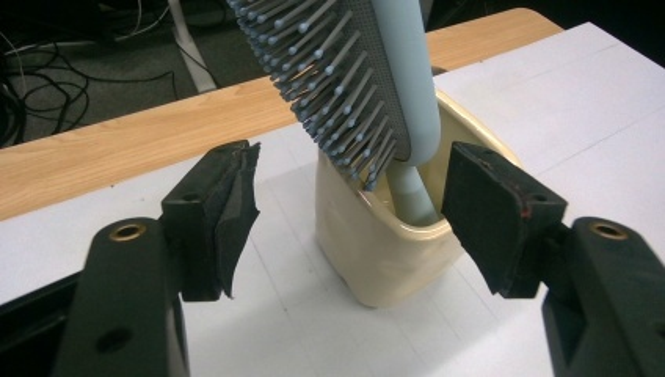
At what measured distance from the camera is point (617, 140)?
1.104 feet

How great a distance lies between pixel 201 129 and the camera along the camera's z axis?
333mm

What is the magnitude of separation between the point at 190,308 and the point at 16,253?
0.424 ft

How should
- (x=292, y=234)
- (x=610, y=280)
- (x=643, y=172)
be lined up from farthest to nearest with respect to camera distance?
(x=643, y=172) > (x=292, y=234) > (x=610, y=280)

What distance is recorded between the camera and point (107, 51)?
1.43 meters

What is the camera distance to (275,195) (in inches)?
10.74

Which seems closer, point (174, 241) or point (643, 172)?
point (174, 241)

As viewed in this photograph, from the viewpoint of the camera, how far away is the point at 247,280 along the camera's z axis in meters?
0.23

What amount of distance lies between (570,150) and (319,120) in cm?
31.3

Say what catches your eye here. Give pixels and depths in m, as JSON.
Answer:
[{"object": "cup", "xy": [385, 252], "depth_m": 0.154}]

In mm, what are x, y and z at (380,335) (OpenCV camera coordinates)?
(30, 94, 218)

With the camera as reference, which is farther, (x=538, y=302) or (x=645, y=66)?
(x=645, y=66)

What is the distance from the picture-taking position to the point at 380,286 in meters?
0.19

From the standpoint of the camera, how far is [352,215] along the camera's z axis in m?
0.16

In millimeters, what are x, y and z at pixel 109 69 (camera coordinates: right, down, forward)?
(-905, -481, 1365)

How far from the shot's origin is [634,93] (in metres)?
0.38

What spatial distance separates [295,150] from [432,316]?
0.17 meters

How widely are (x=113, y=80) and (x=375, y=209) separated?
1.54 metres
